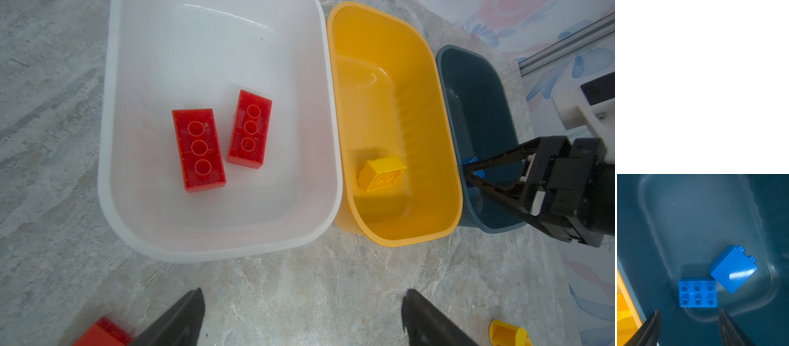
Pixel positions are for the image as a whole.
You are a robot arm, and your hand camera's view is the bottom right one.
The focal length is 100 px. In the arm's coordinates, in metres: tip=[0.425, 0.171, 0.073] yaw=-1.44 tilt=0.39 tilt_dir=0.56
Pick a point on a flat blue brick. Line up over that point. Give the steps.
Flat blue brick: pixel (698, 293)
Spot straight below the gripper: (693, 297)
Gap right in the picture ≈ 0.007 m
Gap up in the picture ≈ 0.005 m
Picture right, in the arm's axes = (cos(yaw), sin(yaw)) = (cos(-1.44), sin(-1.44)) = (0.130, -0.991)
Picture up, in the arm's axes = (-sin(yaw), cos(yaw)) = (0.991, 0.130)
Move = gap right × picture right + gap up × picture up = 0.007 × (0.130, -0.991) + 0.005 × (0.991, 0.130) = (0.006, -0.006) m
New position = tip + move = (0.425, 0.171) + (0.006, -0.006) = (0.431, 0.165) m
Distance to move = √(0.006² + (-0.006)²) = 0.008 m
Already lined up (within 0.02 m)? 0.008 < 0.02, so yes
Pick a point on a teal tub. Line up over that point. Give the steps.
Teal tub: pixel (707, 218)
Spot straight below the gripper: (693, 297)
Gap right in the picture ≈ 0.017 m
Gap up in the picture ≈ 0.098 m
Picture right, in the arm's axes = (cos(yaw), sin(yaw)) = (cos(-1.44), sin(-1.44)) = (0.130, -0.991)
Picture up, in the arm's axes = (-sin(yaw), cos(yaw)) = (0.991, 0.130)
Move = gap right × picture right + gap up × picture up = 0.017 × (0.130, -0.991) + 0.098 × (0.991, 0.130) = (0.099, -0.004) m
New position = tip + move = (0.425, 0.171) + (0.099, -0.004) = (0.524, 0.167) m
Distance to move = √(0.099² + (-0.004)²) = 0.099 m
Already lined up (within 0.02 m)? 0.099 ≥ 0.02, so no
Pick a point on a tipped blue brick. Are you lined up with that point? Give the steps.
Tipped blue brick: pixel (734, 269)
Spot straight below the gripper: (693, 297)
Gap right in the picture ≈ 0.046 m
Gap up in the picture ≈ 0.039 m
Picture right, in the arm's axes = (cos(yaw), sin(yaw)) = (cos(-1.44), sin(-1.44)) = (0.130, -0.991)
Picture up, in the arm's axes = (-sin(yaw), cos(yaw)) = (0.991, 0.130)
Move = gap right × picture right + gap up × picture up = 0.046 × (0.130, -0.991) + 0.039 × (0.991, 0.130) = (0.045, -0.041) m
New position = tip + move = (0.425, 0.171) + (0.045, -0.041) = (0.470, 0.130) m
Distance to move = √(0.045² + (-0.041)²) = 0.061 m
Lined up (within 0.02 m)? 0.061 ≥ 0.02, so no
